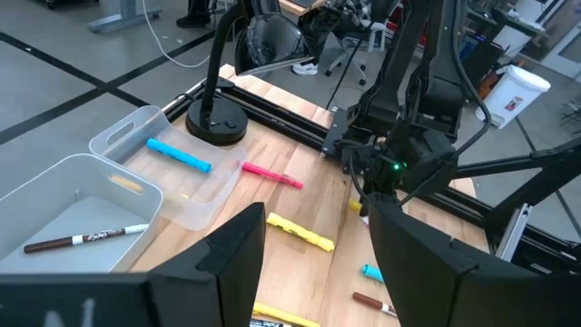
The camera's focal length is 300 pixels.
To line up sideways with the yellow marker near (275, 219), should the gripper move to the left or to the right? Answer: Left
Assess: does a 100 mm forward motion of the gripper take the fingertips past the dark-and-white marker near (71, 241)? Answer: No
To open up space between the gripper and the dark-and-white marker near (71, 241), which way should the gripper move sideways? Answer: Right
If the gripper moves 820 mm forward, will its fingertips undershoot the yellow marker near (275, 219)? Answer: No
